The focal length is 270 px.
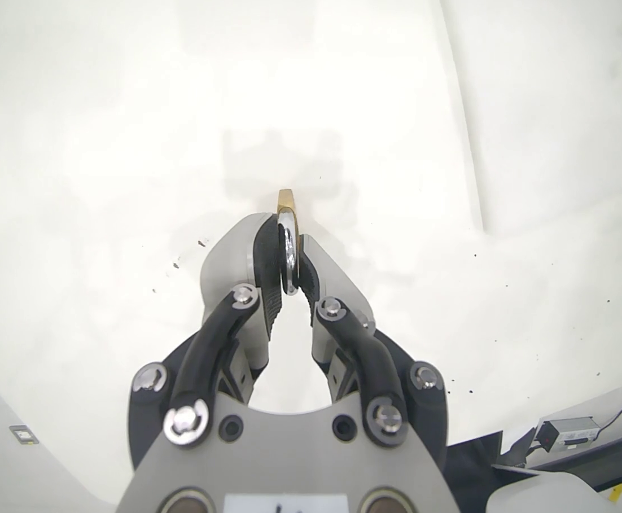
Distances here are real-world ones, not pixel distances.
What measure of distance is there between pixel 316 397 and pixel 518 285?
17.7cm

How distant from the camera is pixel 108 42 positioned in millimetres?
119

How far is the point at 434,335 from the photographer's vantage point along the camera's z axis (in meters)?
0.211

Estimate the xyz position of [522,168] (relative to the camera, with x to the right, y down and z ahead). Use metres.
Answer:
(0.129, -0.053, 0.162)

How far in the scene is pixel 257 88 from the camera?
0.442ft

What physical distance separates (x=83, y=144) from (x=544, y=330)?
348 millimetres

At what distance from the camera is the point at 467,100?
0.474 feet

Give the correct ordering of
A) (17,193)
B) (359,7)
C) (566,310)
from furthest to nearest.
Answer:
(566,310) > (17,193) > (359,7)

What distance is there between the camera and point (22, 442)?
0.243 metres

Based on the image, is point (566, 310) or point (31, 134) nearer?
point (31, 134)

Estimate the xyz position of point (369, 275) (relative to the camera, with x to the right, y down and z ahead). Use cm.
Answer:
(3.9, 1.2, 18.5)

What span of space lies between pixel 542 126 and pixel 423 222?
0.087 m

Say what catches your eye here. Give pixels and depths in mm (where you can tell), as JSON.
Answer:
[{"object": "lock", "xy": [286, 201]}, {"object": "tabletop", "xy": [114, 112], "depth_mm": 132}]

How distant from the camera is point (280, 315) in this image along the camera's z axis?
0.193m

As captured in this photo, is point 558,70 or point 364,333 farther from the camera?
point 558,70

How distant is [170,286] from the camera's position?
6.97 inches

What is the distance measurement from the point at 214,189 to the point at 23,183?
11.7cm

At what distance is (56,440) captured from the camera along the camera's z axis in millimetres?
233
